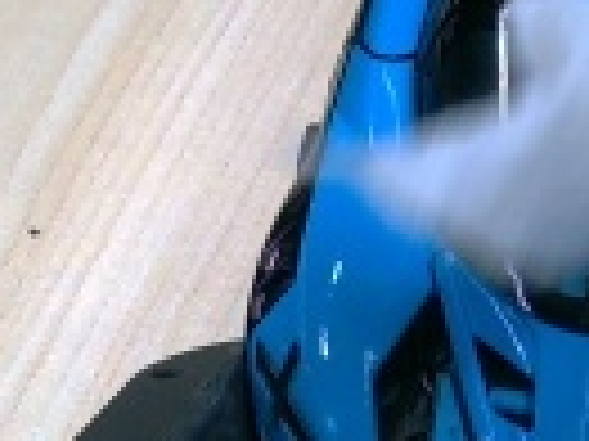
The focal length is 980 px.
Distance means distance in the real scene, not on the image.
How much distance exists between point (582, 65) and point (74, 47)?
103 millimetres

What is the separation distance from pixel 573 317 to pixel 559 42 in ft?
0.080

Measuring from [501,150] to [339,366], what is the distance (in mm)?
24

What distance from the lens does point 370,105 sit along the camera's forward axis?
9.8 centimetres

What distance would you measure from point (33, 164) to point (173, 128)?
2.0 cm

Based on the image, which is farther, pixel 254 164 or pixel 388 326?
pixel 254 164

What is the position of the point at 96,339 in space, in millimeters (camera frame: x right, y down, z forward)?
(-24, 15, 128)

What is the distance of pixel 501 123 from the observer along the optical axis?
0.074 metres

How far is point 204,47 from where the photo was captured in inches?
5.99

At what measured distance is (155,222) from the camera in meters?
0.136

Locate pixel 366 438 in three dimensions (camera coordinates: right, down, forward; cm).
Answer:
(0.6, 1.9, 8.3)

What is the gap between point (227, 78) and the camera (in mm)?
148

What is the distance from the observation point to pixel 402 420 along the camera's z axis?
83 millimetres

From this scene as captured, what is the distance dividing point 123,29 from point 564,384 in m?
0.100

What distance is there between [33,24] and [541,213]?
0.108 meters

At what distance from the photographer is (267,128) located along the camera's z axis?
0.141 m

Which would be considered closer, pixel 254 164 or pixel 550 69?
pixel 550 69

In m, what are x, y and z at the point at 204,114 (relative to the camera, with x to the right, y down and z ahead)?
(-0.012, -0.014, 0.145)

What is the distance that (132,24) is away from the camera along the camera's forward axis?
0.517 ft

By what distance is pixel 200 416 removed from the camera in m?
0.080
